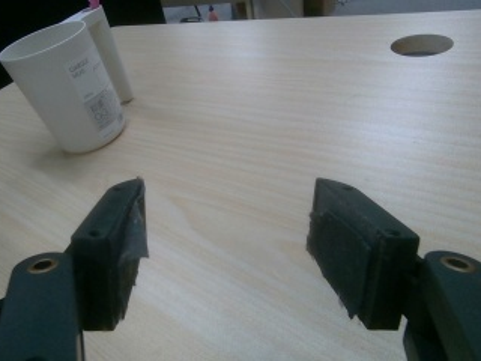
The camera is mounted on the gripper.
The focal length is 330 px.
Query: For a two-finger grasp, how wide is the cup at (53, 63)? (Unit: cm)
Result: Around 6.9 cm across.
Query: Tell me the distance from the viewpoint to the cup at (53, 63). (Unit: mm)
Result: About 248 mm from the camera.
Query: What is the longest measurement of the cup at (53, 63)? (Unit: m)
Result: About 0.114 m.
